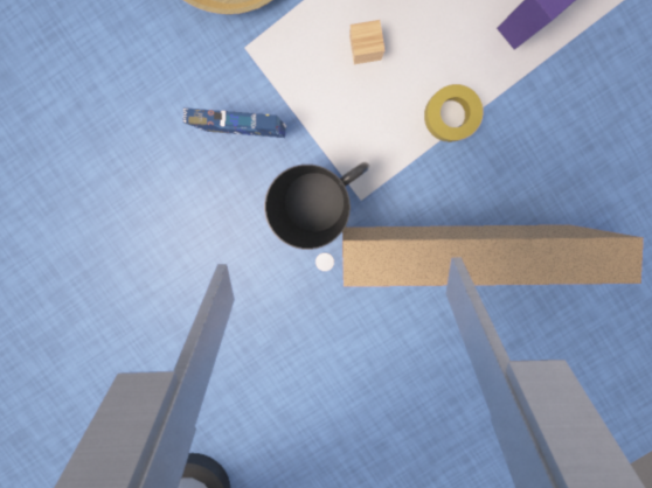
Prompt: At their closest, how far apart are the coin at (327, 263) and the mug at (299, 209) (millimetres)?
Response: 26

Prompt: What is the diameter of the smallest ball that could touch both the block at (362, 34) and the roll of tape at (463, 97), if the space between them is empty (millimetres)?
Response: 68

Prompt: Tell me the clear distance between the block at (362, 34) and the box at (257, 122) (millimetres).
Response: 100

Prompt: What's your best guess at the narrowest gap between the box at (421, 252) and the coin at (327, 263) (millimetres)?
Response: 10

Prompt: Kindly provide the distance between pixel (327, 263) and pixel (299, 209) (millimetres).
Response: 69

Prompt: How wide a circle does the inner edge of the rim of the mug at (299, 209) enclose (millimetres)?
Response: 73

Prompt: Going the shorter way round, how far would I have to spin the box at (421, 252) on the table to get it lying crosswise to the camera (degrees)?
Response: 1

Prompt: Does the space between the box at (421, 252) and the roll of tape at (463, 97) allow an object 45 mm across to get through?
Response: Yep.

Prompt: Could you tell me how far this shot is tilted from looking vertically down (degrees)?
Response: 9

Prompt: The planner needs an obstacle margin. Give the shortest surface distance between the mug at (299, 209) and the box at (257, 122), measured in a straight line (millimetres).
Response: 43

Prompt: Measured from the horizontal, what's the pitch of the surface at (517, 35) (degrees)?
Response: 90

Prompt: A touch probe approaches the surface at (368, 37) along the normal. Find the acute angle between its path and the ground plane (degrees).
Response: 90

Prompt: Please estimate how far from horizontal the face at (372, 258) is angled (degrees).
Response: 0

